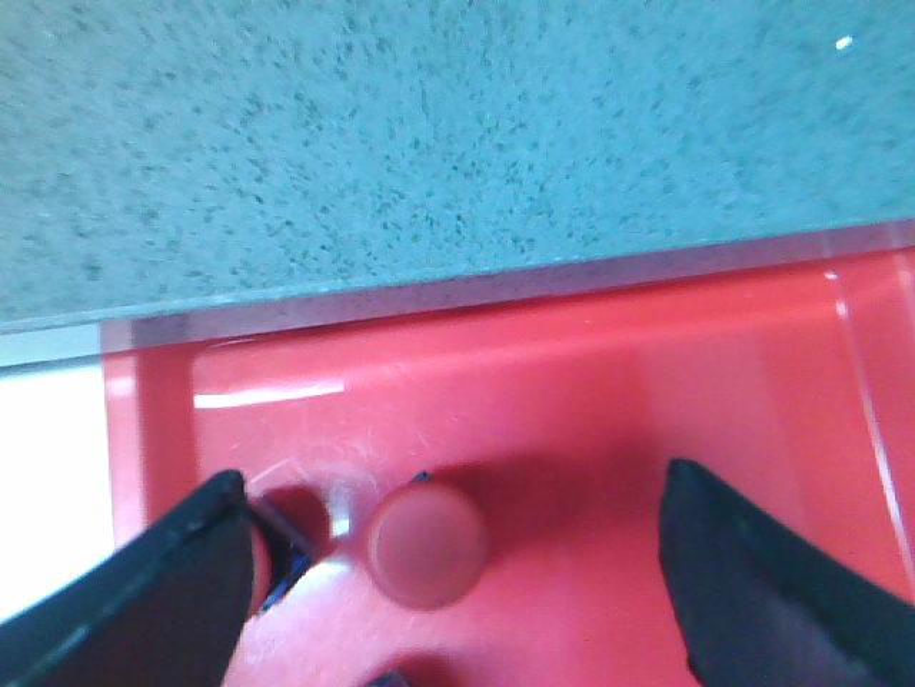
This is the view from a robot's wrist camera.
How far ahead along the tool axis is the red plastic tray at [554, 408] from the TCP, in millimeters? Just the number. -> 168
How far do the fingertips need to slide left or right to match up with the red plastic tray, in millimeters? -> 38 right
